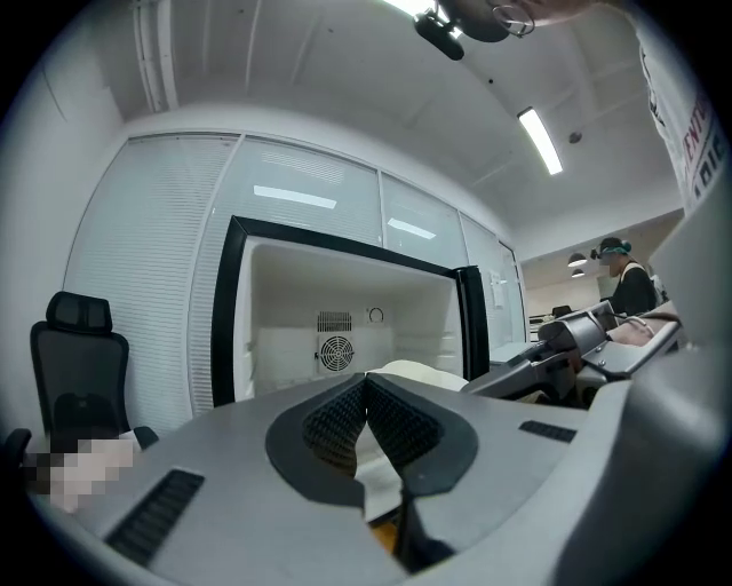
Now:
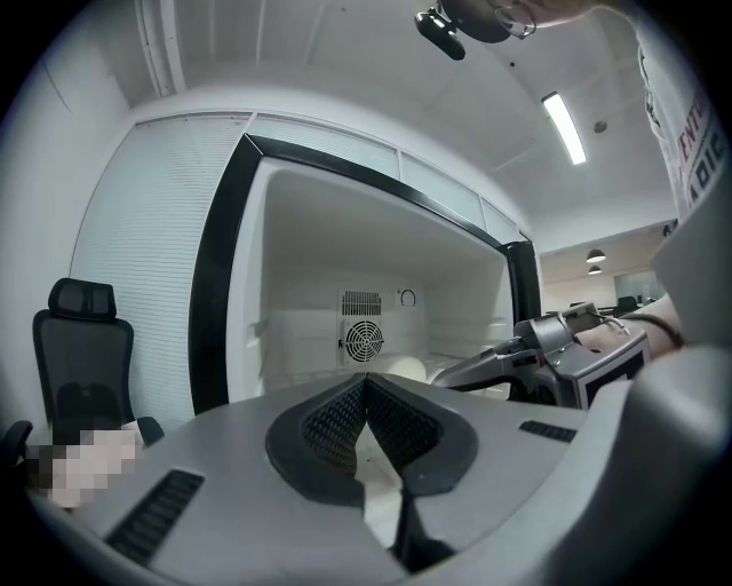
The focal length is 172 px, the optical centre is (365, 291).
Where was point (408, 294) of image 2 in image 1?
[376, 312]
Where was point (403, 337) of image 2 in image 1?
[371, 348]
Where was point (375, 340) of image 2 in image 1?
[346, 352]
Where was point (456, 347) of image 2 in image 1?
[418, 357]
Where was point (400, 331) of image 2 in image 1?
[369, 344]
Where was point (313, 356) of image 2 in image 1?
[293, 366]
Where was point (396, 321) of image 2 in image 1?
[365, 335]
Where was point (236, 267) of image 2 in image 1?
[236, 310]
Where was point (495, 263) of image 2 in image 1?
[446, 286]
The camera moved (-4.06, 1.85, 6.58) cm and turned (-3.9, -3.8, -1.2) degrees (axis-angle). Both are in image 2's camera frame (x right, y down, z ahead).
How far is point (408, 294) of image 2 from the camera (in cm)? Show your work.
In image 1: (376, 312)
Lens distortion: small
Corrected for the turn = (376, 312) rotated by (3.9, 3.8, 1.2) degrees = (387, 301)
Shift in x = 387 - 408 = -21 px
Pixels from centre = 387 - 365 = 22 px
Depth = (focal length × move right - pixels from centre × move ahead) / shift = (172 × (-4.06) - 22 × 6.58) / (-21) = (-698.32 - 144.76) / (-21) = -843.08 / (-21) = 40.1 cm
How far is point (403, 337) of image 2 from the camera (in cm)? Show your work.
In image 1: (371, 348)
Lens distortion: small
Corrected for the turn = (371, 348) rotated by (3.9, 3.8, 1.2) degrees = (381, 336)
Shift in x = 381 - 403 = -22 px
Pixels from centre = 381 - 365 = 16 px
Depth = (focal length × move right - pixels from centre × move ahead) / shift = (172 × (-4.06) - 16 × 6.58) / (-22) = (-698.32 - 105.28) / (-22) = -803.6 / (-22) = 36.5 cm
